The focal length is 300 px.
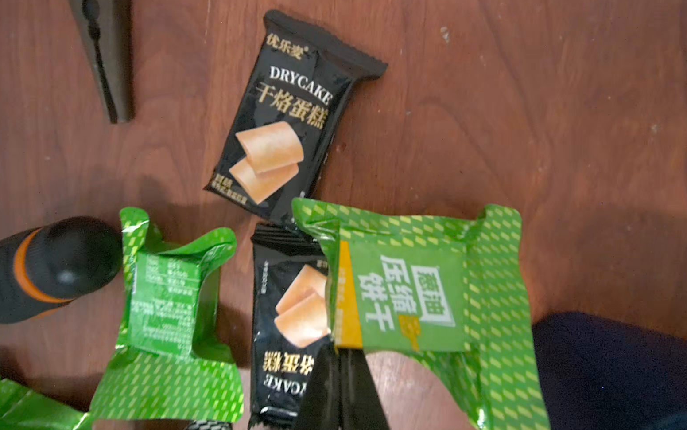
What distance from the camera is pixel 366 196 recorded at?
0.14 m

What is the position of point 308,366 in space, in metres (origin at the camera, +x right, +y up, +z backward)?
(-0.015, -0.062, -0.136)

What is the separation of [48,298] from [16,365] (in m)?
0.08

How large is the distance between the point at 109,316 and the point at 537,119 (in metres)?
0.22

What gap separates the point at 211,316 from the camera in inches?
5.79

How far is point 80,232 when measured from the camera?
12.6cm

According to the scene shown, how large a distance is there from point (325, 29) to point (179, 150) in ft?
0.28

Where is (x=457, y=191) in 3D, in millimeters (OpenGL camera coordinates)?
(50, 10, -131)

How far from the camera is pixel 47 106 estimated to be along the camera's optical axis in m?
0.14

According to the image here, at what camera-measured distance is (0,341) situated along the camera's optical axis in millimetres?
164

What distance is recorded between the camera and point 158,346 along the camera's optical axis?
0.14 metres

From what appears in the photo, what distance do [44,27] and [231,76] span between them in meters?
0.09

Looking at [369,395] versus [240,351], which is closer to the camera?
[369,395]

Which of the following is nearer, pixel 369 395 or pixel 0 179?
pixel 369 395

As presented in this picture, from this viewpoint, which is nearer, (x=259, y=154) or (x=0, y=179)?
(x=259, y=154)

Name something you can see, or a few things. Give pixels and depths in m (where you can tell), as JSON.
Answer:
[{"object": "black DRYCAKE packet", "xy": [295, 313], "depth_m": 0.134}, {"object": "green packet", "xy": [427, 296]}]

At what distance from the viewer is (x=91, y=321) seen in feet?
0.52

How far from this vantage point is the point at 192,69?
0.13 metres
